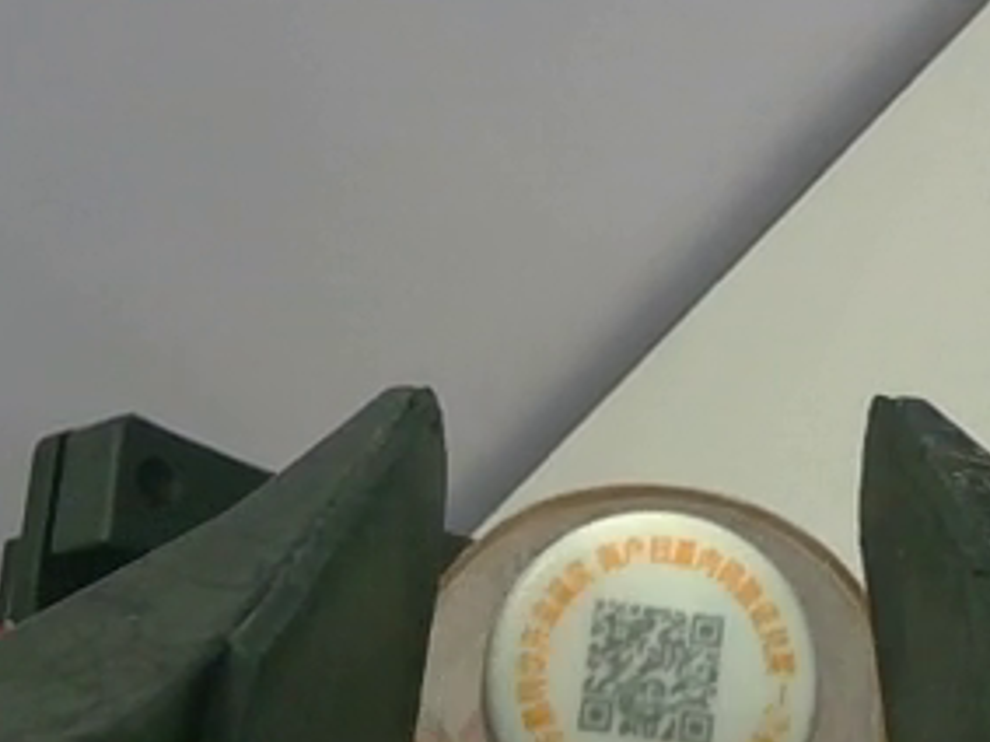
the printed code at x=652, y=645 width (real) = 1.1 cm.
